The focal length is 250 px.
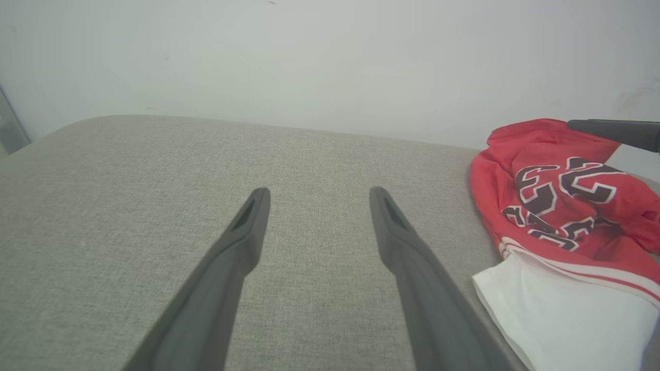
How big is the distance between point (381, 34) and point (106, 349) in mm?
554

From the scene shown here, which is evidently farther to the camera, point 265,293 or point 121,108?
point 121,108

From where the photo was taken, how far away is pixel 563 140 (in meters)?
0.309

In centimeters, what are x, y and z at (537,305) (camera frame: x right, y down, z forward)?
(15.1, 9.2, 17.2)

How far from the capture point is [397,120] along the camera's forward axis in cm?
57.6

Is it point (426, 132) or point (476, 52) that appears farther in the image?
point (426, 132)

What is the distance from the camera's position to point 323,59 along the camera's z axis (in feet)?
1.641

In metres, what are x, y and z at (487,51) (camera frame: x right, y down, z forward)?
(0.323, -0.254, 0.494)

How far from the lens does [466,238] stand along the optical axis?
0.237 m

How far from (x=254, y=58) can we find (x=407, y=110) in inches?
13.41

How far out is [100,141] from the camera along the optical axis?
0.309 meters

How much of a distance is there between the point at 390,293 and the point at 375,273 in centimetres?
1.7

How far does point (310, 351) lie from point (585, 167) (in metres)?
0.280

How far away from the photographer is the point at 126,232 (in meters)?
0.198

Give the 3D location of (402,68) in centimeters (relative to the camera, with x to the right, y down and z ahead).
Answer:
(15.4, -22.3, 51.1)

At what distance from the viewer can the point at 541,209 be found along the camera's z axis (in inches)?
8.93

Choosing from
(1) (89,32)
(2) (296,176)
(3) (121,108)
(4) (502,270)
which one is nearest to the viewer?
(4) (502,270)

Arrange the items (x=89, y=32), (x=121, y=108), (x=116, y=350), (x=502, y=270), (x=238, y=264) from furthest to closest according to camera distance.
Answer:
(x=121, y=108) → (x=89, y=32) → (x=502, y=270) → (x=116, y=350) → (x=238, y=264)

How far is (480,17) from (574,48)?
0.228 meters

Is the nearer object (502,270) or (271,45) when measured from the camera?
(502,270)

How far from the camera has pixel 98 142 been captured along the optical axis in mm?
306

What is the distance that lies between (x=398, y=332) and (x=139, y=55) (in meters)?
0.636

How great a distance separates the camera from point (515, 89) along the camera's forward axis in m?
0.537
